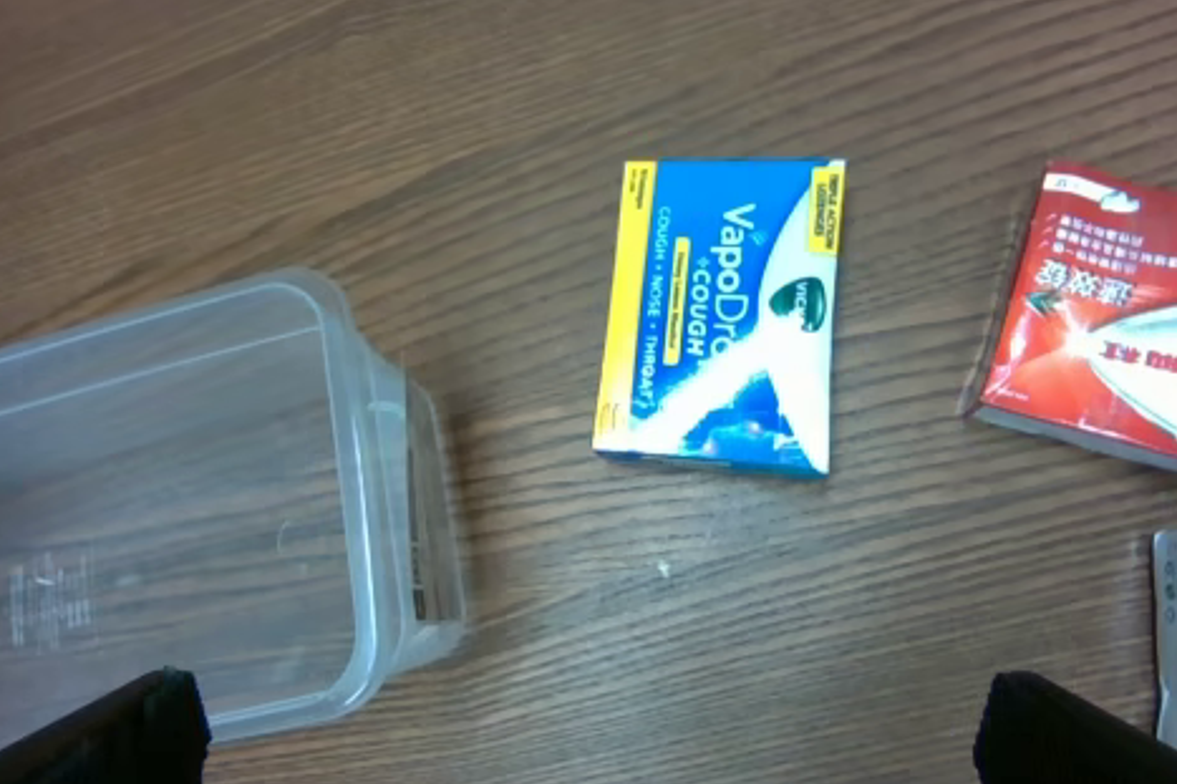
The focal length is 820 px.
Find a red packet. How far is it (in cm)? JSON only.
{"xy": [1145, 263], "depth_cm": 25.9}
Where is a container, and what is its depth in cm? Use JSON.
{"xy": [165, 472], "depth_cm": 35.8}
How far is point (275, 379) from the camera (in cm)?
32.3
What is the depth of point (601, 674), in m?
0.30
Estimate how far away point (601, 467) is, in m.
0.32
